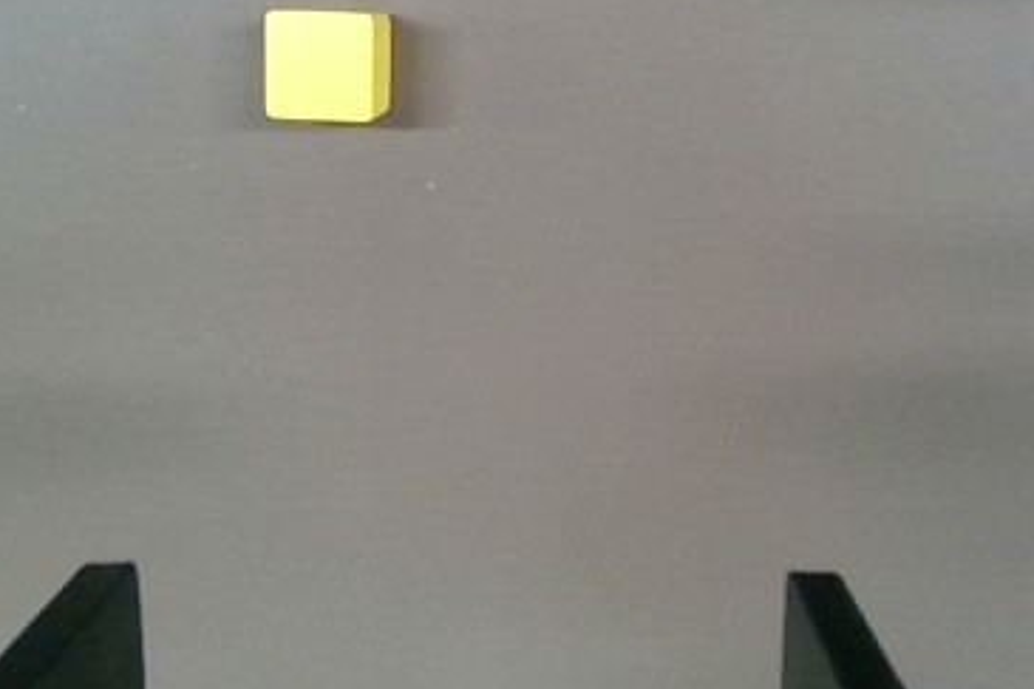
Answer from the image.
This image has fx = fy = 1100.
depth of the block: 19.5 inches.
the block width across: 2.4 inches.
